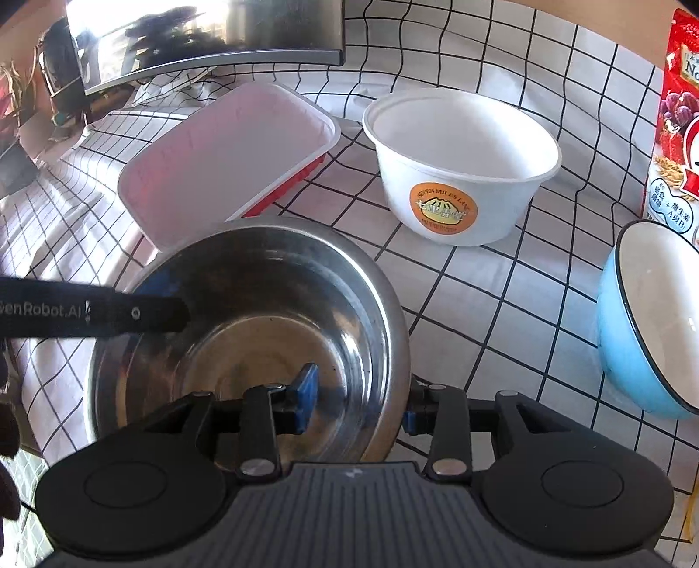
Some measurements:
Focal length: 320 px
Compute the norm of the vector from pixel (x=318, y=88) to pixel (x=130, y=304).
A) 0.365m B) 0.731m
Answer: A
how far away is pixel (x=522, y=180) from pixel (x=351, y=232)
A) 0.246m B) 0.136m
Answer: B
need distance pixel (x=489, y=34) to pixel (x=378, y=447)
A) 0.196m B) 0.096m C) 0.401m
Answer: C
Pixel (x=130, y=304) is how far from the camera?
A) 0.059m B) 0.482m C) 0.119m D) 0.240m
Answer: C
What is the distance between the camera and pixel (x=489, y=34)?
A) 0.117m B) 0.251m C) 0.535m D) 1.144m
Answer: B
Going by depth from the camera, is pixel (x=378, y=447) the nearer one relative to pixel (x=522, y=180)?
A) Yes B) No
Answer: A
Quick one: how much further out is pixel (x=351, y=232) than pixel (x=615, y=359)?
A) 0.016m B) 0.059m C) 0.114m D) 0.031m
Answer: C
